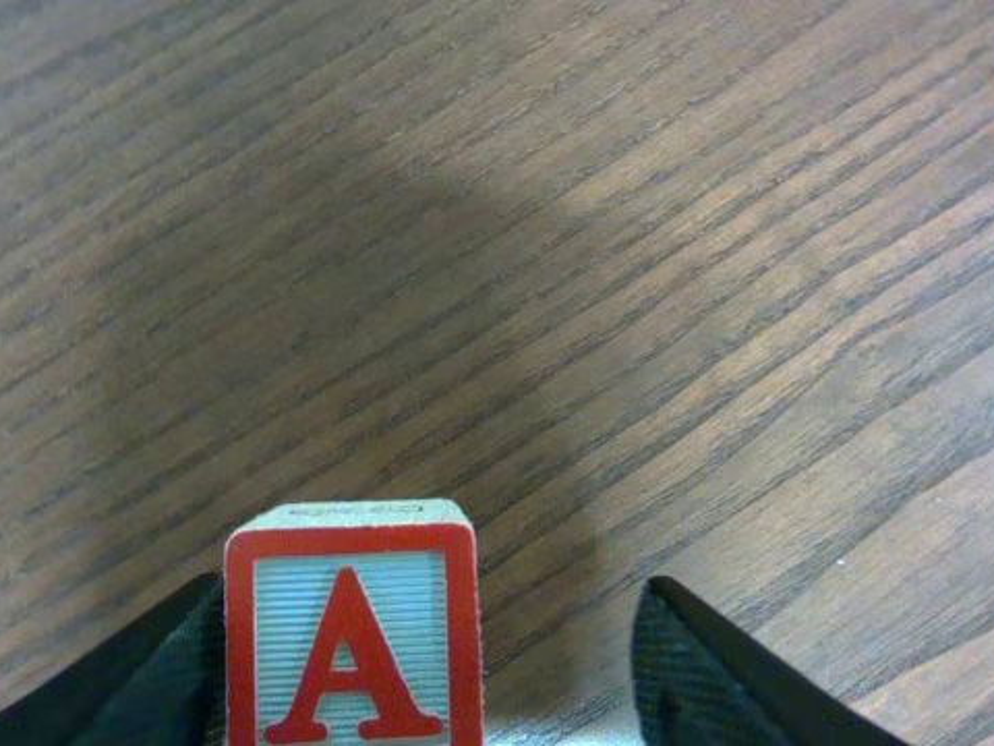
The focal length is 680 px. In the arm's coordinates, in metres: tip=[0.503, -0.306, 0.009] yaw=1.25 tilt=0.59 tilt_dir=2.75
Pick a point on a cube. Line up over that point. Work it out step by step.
Cube: pixel (353, 599)
Where the gripper would land: (422, 611)
Gap right in the picture ≈ -0.009 m
Gap up in the picture ≈ 0.005 m
Picture right, in the arm's axes = (cos(yaw), sin(yaw)) = (cos(1.25), sin(1.25)) = (0.315, 0.949)
Picture up, in the arm's axes = (-sin(yaw), cos(yaw)) = (-0.949, 0.315)
Move = gap right * picture right + gap up * picture up = -0.009 * (0.315, 0.949) + 0.005 * (-0.949, 0.315) = (-0.008, -0.007) m
Target = tip + move = (0.503, -0.306) + (-0.008, -0.007) = (0.495, -0.313) m
Length of the move = sqrt((-0.008)^2 + (-0.007)^2) = 0.011 m
Lined up before the move (within 0.02 m)? 0.011 < 0.02, so yes
